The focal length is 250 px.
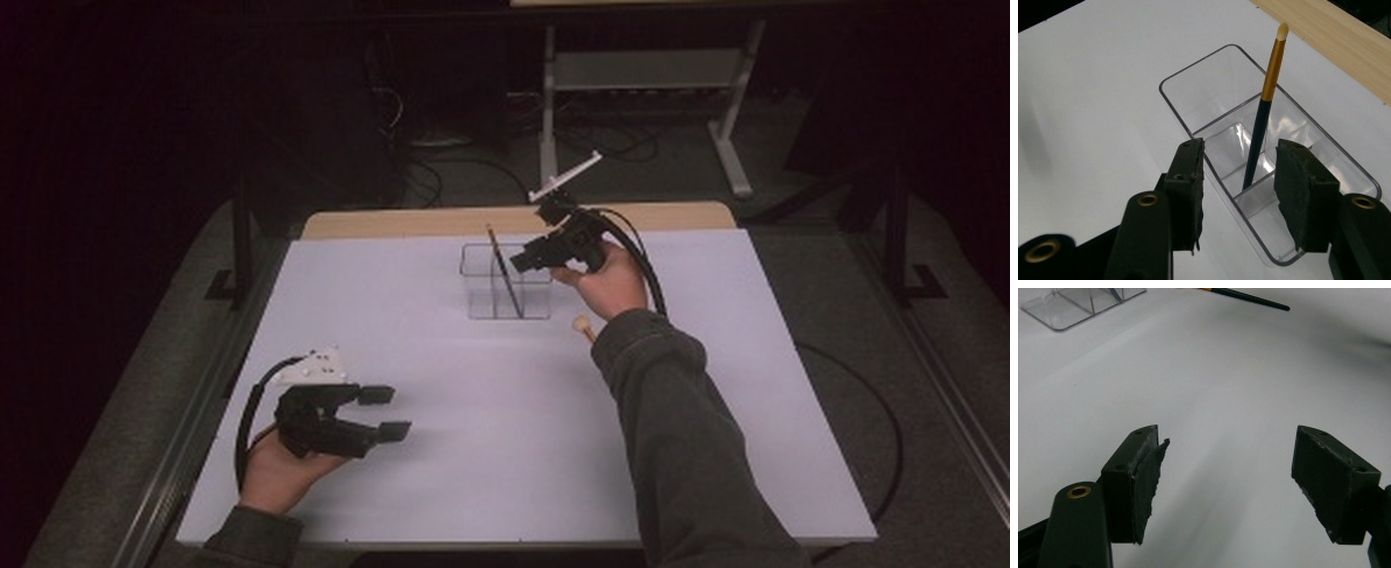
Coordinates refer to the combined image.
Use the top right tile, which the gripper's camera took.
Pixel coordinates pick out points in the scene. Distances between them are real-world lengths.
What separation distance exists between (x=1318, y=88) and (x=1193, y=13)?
203mm

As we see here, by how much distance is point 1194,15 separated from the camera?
351 millimetres

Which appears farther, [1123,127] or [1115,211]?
[1123,127]

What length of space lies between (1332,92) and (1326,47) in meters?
0.094

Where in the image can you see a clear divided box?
(1201,92)

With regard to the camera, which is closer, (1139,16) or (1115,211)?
(1115,211)

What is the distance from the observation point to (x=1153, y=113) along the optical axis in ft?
0.937

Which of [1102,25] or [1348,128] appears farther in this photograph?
[1102,25]

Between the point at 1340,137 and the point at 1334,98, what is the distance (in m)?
0.046

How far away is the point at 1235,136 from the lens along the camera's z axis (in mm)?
248

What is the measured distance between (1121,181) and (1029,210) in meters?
0.097

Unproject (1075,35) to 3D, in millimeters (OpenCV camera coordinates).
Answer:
(-186, -151, 373)

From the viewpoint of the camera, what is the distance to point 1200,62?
0.551 ft

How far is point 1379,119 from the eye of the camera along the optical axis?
23.8cm

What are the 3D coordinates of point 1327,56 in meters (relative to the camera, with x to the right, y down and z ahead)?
(0.155, -0.105, 0.312)

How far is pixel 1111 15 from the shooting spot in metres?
0.381

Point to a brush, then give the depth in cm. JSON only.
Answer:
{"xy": [1263, 132], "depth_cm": 16.4}

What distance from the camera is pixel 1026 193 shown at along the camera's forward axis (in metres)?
0.268

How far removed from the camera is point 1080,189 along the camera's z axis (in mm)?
258
